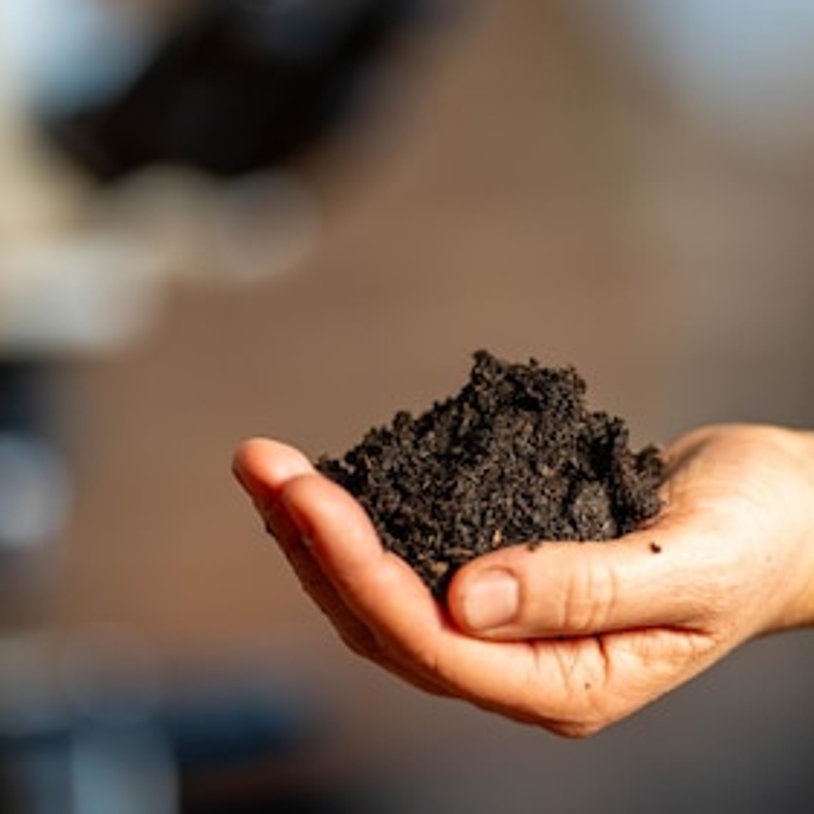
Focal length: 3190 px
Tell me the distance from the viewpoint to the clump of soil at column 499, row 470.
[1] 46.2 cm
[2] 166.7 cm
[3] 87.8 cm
3
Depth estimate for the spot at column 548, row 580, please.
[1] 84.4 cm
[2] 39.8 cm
1
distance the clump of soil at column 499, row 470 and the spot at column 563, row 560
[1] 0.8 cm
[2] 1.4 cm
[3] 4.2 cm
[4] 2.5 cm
3
